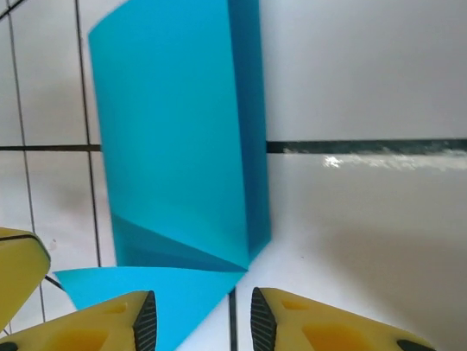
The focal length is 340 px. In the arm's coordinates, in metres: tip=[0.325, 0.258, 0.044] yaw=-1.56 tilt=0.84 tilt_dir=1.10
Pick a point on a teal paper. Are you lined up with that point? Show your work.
Teal paper: at (186, 293)
Going straight down, the gripper lands at: (271, 272)
Error right in the picture ≈ -0.036 m
Error up in the picture ≈ -0.017 m
Picture right, in the arm's axes = (cos(yaw), sin(yaw)) = (cos(-1.56), sin(-1.56)) = (0.011, -1.000)
Picture up, in the arm's axes = (-sin(yaw), cos(yaw)) = (1.000, 0.011)
Move = error right · picture right + error up · picture up = -0.036 · (0.011, -1.000) + (-0.017) · (1.000, 0.011) = (-0.017, 0.036) m
Goal = tip + move = (0.325, 0.258) + (-0.017, 0.036) = (0.308, 0.294) m
Length of the move = √((-0.017)² + 0.036²) = 0.040 m
Lined up (within 0.02 m)? 0.040 ≥ 0.02, so no
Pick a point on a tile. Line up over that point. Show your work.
Tile: at (46, 47)
Going straight down, the gripper lands at: (271, 272)
Error right in the picture ≈ -0.161 m
Error up in the picture ≈ 0.106 m
Picture right, in the arm's axes = (cos(yaw), sin(yaw)) = (cos(-1.56), sin(-1.56)) = (0.011, -1.000)
Picture up, in the arm's axes = (-sin(yaw), cos(yaw)) = (1.000, 0.011)
Move = error right · picture right + error up · picture up = -0.161 · (0.011, -1.000) + 0.106 · (1.000, 0.011) = (0.104, 0.162) m
Goal = tip + move = (0.325, 0.258) + (0.104, 0.162) = (0.429, 0.420) m
Length of the move = √(0.104² + 0.162²) = 0.193 m
Lined up before the move (within 0.02 m)? 0.193 ≥ 0.02, so no
